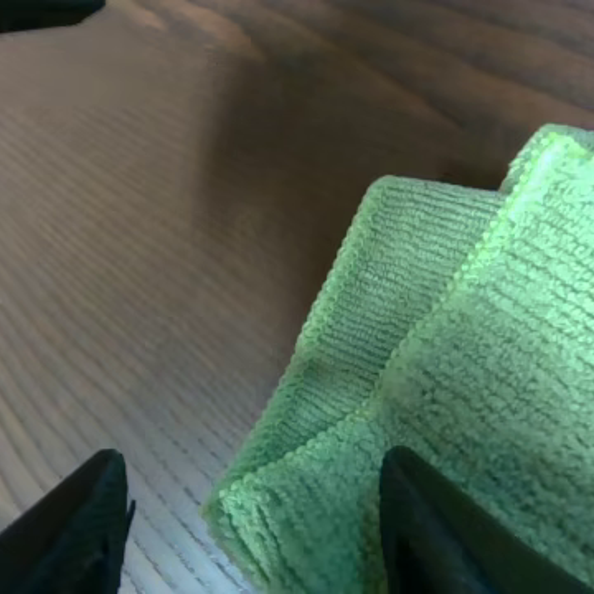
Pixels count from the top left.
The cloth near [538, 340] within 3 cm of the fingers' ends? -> No.
